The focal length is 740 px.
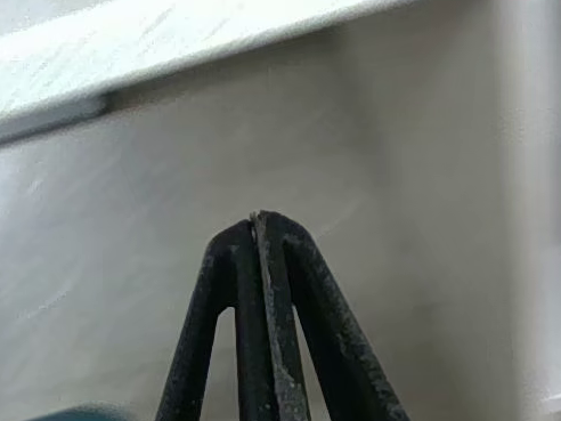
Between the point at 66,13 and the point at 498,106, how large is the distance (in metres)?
0.26

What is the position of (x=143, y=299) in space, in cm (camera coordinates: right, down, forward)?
(-29.1, 18.7, 152.1)

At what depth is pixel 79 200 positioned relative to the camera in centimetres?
189.8

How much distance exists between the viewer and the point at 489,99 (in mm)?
473

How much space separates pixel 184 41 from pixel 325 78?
171.2cm

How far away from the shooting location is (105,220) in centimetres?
178.7

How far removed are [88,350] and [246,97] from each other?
0.92 meters

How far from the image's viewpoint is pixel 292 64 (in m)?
2.15

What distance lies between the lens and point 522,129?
43.7cm

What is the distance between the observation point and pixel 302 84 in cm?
205.1

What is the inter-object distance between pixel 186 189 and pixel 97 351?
0.52 metres

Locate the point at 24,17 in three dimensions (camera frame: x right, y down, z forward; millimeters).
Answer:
(-145, -109, 411)

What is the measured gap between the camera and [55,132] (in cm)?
223.2

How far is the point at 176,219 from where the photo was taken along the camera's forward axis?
5.639ft

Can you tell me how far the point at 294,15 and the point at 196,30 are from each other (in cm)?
4.6

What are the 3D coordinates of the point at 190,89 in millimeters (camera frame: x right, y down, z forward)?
(-272, -358, 2209)

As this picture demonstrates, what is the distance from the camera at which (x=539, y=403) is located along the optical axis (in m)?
0.60
